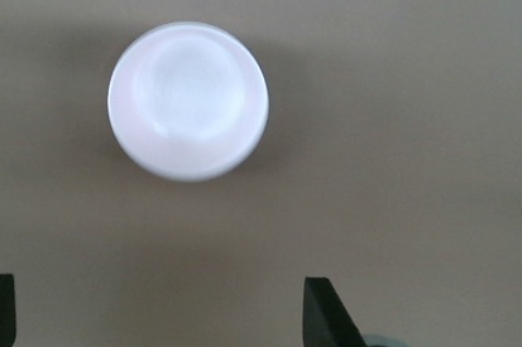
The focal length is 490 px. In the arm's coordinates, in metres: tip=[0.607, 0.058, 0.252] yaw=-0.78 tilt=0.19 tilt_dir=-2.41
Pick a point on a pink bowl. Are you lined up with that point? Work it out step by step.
Pink bowl: pixel (188, 100)
Spot straight below the gripper: (182, 94)
Error right in the image ≈ 0.006 m
Error up in the image ≈ -0.006 m
Image right, in the arm's axes = (cos(yaw), sin(yaw)) = (cos(-0.78), sin(-0.78)) = (0.711, -0.703)
Image up, in the arm's axes = (-sin(yaw), cos(yaw)) = (0.703, 0.711)
Move = error right * image right + error up * image up = 0.006 * (0.711, -0.703) + (-0.006) * (0.703, 0.711) = (0.000, -0.008) m
New position = tip + move = (0.607, 0.058) + (0.000, -0.008) = (0.607, 0.050) m
Distance to move = sqrt(0.000^2 + (-0.008)^2) = 0.008 m
Lined up (within 0.02 m)? 0.008 < 0.02, so yes
